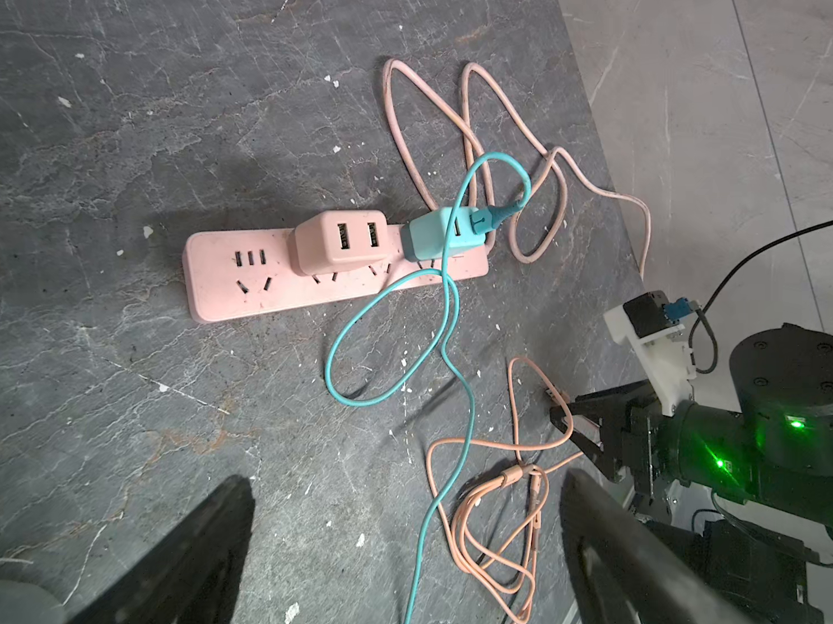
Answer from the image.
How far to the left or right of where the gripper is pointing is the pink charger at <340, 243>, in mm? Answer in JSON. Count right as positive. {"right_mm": -32}
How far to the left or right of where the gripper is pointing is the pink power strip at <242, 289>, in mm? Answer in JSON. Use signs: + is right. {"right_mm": -87}
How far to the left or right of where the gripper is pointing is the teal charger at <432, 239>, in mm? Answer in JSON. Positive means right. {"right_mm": 17}
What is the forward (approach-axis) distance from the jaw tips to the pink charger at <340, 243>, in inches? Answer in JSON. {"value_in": 5}
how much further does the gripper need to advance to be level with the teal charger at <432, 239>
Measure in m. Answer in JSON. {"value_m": 0.17}
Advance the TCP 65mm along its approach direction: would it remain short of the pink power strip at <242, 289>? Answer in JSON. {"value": true}
